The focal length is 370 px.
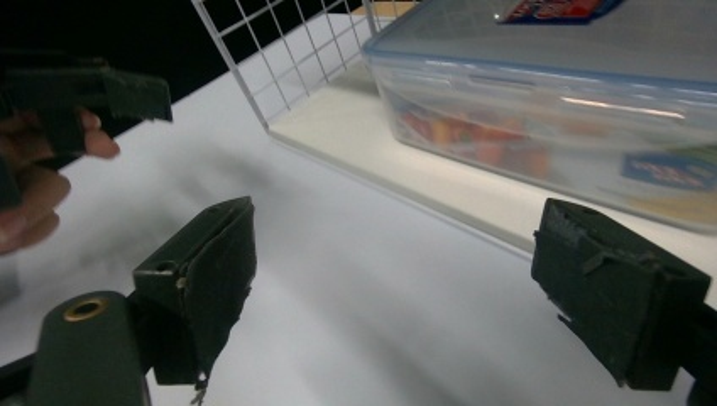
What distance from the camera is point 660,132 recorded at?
13.3cm

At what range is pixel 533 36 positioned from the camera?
16.9 cm

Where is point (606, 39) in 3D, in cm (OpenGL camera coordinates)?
(10.2, 6.7, -15.0)

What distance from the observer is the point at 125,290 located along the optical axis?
0.805ft

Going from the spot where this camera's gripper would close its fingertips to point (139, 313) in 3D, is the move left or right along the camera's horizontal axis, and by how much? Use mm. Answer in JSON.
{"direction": "left", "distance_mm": 47}

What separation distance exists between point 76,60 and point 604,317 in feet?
0.923

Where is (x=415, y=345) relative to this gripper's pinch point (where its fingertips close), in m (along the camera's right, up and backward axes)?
(0.017, -0.059, -0.054)

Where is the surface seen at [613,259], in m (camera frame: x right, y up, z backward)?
(0.048, -0.011, -0.069)

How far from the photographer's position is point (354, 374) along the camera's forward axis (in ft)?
0.541

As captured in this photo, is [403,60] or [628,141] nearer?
[628,141]

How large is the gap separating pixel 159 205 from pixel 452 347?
263 mm

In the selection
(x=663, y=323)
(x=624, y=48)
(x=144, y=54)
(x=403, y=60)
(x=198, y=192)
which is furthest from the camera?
(x=144, y=54)

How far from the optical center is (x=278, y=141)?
33.2 centimetres

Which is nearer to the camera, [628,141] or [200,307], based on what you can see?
[200,307]

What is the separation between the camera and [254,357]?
0.184m

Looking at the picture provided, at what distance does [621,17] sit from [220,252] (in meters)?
0.189

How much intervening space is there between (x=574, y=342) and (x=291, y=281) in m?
0.142

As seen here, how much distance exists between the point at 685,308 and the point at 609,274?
12mm

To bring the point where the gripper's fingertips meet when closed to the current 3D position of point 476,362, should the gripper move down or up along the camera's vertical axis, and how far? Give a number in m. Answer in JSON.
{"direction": "down", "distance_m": 0.061}

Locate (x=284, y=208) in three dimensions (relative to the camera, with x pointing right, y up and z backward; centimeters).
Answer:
(-5.2, -0.5, -26.3)

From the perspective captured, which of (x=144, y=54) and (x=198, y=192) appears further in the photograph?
(x=144, y=54)

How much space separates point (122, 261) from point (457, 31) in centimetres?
27.4

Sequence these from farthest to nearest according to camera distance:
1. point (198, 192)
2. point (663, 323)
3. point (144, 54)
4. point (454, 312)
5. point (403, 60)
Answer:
1. point (144, 54)
2. point (198, 192)
3. point (403, 60)
4. point (454, 312)
5. point (663, 323)

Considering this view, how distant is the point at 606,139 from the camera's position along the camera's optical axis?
148mm

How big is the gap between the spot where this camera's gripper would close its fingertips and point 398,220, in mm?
113

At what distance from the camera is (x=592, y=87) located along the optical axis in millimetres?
134

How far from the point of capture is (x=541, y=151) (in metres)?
0.175
